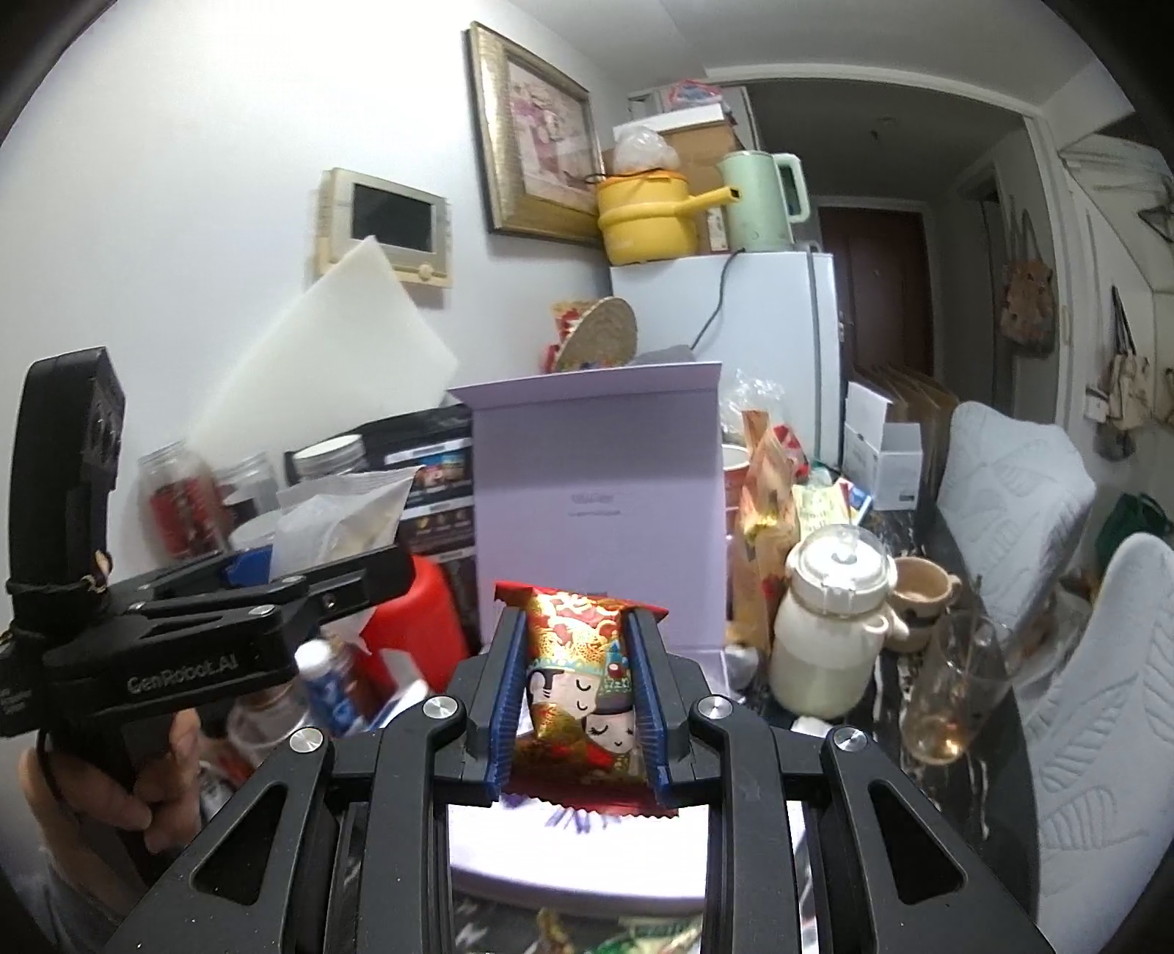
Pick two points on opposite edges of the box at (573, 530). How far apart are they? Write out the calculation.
Real size ~ 22.2 cm
Endpoints: (474, 534), (724, 526)
Size in pixels = sqrt((724 - 474)**2 + (534 - 526)**2) = 250 px
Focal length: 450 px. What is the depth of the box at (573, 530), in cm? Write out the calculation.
Depth = focal length * real size / size in pixels = 450 * 22.2 / 250 = 40.0 cm
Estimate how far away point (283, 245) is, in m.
0.385
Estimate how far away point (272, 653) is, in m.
0.091
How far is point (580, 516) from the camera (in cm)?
38.8
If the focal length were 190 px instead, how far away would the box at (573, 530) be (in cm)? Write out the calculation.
Depth = focal length * real size / size in pixels = 190 * 22.2 / 250 = 16.9 cm
